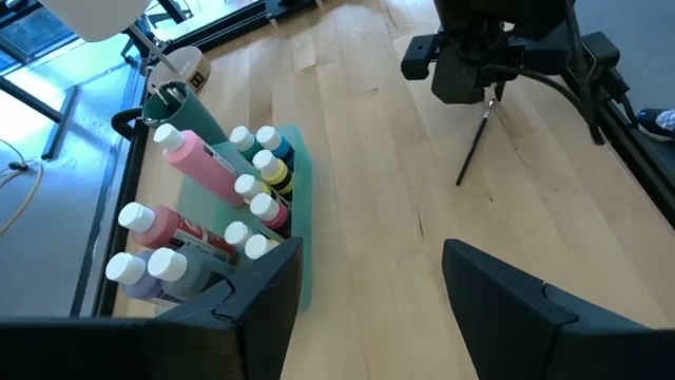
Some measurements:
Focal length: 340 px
the tall pink bottle at pixel (191, 156) lateral displacement from the gripper axis:
0.196 m to the left.
the tall pink bottle at pixel (191, 156) offset from the jaw tips along pointing direction:
0.314 m.
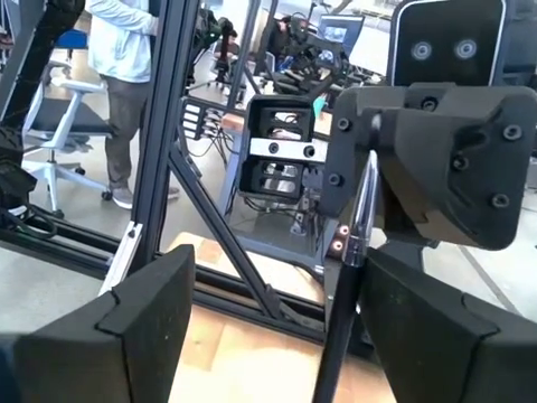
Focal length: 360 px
the silver ferrule at pixel (366, 196) lateral displacement from the gripper axis:
0.021 m to the right.
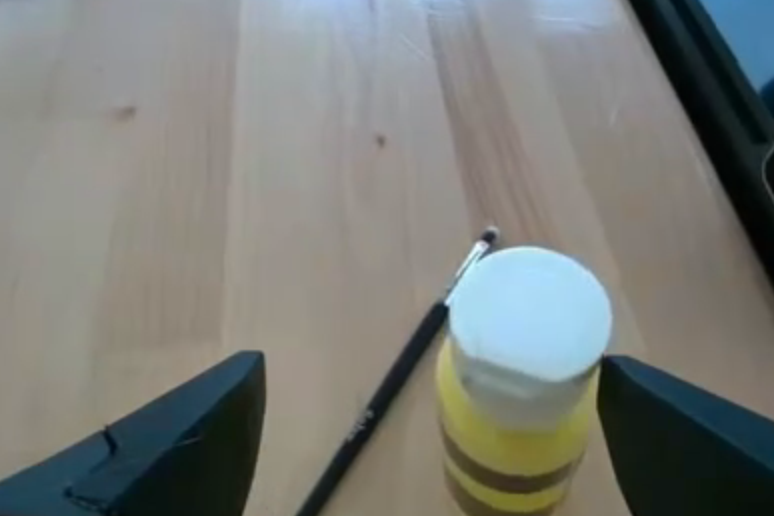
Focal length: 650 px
the small yellow paint bottle lateral displacement from the gripper axis:
0.017 m to the right.
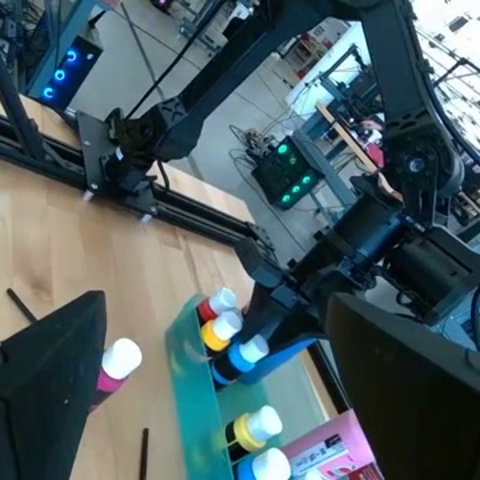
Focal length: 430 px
the pink bottle at pixel (332, 451) lateral displacement from the gripper axis:
0.140 m to the right.
